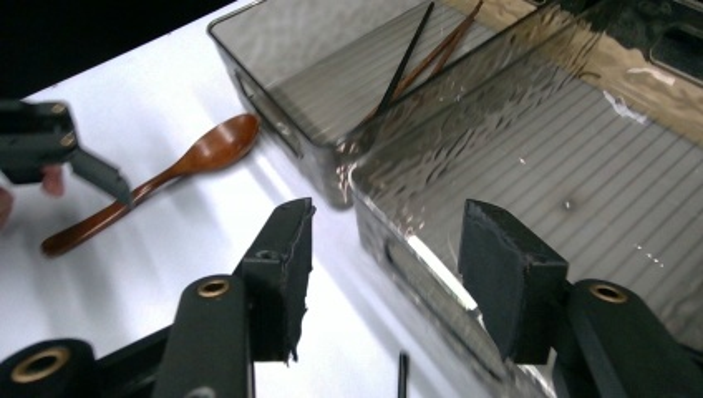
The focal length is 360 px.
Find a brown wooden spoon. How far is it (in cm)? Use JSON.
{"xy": [156, 178], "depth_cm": 28.1}
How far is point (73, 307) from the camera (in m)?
0.25
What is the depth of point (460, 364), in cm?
20.4
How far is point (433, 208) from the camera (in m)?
0.26
